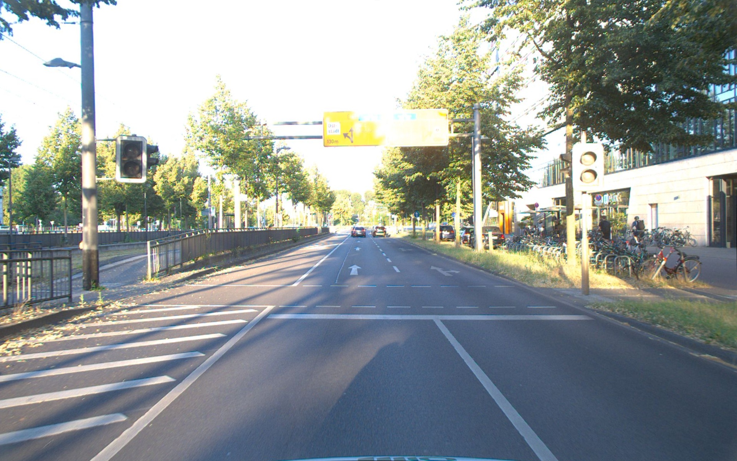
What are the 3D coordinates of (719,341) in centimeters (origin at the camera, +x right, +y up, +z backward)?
(428, -135, -769)

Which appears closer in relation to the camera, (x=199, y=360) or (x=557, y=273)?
(x=199, y=360)

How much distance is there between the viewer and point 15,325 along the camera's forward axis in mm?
8440

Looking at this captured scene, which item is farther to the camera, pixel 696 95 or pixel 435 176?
pixel 435 176

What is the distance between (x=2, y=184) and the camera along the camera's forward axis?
153 ft

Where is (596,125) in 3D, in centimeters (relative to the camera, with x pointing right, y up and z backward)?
(628, 274, -1751)

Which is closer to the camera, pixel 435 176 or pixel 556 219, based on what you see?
pixel 435 176

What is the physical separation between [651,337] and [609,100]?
9103 millimetres

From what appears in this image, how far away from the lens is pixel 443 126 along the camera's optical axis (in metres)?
31.7

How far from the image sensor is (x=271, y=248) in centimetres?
3317

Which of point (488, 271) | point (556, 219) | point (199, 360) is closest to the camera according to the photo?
point (199, 360)

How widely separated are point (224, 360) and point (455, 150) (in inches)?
1216

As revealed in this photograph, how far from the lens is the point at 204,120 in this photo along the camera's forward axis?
26.0 meters

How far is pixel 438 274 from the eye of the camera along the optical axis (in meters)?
19.4

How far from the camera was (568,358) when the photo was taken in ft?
24.0

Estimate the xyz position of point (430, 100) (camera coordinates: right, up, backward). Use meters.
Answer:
(3.89, 8.45, -43.51)

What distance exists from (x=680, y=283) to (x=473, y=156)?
19333 millimetres

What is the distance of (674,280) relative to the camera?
1633 cm

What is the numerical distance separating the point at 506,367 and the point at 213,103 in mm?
21946

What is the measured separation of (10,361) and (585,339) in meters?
7.10

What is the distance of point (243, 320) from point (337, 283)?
6375 mm

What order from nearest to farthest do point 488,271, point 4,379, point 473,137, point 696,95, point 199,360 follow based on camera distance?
point 4,379 → point 199,360 → point 696,95 → point 488,271 → point 473,137

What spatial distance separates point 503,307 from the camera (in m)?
11.7
